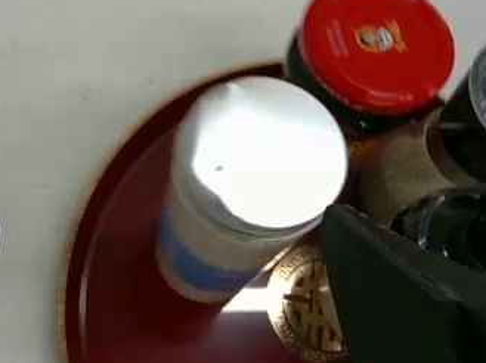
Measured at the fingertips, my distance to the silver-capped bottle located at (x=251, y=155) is 5.8 cm.
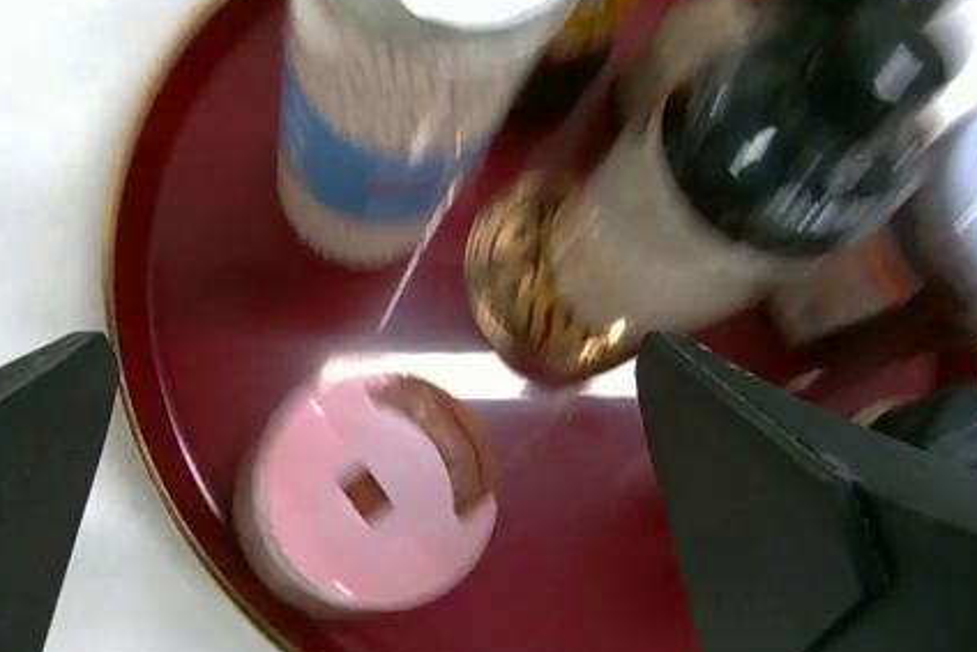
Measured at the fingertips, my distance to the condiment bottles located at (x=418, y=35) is 6.3 cm.
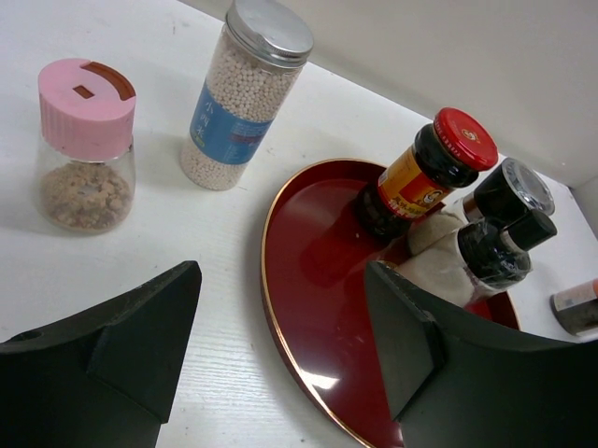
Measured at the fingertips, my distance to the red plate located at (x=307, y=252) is 19.1 cm.
